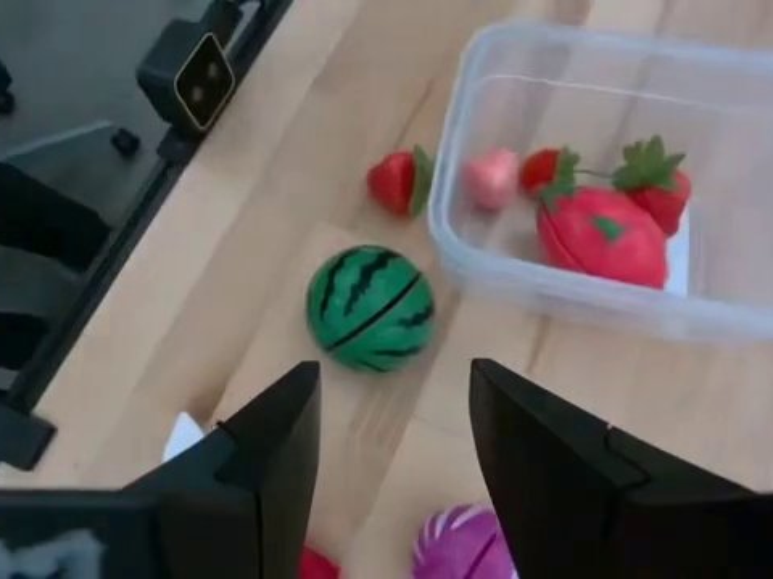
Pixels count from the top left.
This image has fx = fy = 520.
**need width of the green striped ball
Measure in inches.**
About 2.3in, judging by the image.

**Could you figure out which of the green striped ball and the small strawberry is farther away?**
The small strawberry is the farther one.

